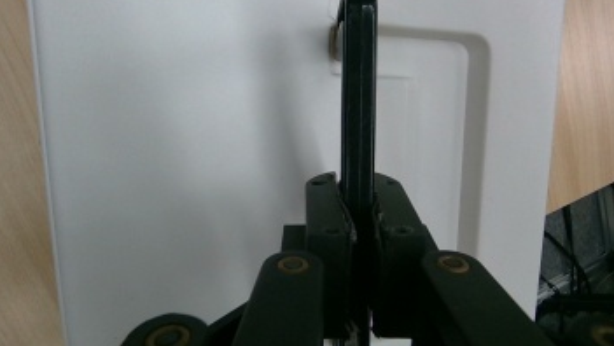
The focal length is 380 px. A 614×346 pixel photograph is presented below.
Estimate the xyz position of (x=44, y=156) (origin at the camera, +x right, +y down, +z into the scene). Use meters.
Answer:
(-0.138, -0.009, 0.205)

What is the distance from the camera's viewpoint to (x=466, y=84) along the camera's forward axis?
25.3 cm

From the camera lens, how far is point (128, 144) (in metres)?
0.21

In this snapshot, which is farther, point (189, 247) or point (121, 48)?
point (189, 247)

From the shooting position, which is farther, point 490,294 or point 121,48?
point 121,48

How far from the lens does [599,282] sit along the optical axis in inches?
46.17

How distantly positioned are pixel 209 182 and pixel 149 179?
0.107 feet

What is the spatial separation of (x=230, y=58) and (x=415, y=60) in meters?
0.12

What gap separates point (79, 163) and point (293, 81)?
0.413ft

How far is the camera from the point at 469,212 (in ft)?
0.87

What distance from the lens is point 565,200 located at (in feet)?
0.98

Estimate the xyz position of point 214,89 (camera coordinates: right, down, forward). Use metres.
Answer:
(-0.052, -0.047, 0.219)

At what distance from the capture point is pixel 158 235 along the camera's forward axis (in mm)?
223

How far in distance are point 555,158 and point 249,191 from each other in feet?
0.78

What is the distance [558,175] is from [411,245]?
0.921 feet

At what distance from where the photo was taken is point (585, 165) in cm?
29.9

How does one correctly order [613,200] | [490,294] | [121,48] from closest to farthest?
[490,294], [121,48], [613,200]

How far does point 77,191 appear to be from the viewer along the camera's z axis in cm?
21.0

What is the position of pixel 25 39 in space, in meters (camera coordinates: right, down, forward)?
(-0.142, -0.068, 0.198)

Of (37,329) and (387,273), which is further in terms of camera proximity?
(37,329)

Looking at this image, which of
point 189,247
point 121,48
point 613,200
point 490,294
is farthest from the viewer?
point 613,200

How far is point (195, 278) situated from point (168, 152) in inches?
3.04

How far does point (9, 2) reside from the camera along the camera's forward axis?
7.65 inches
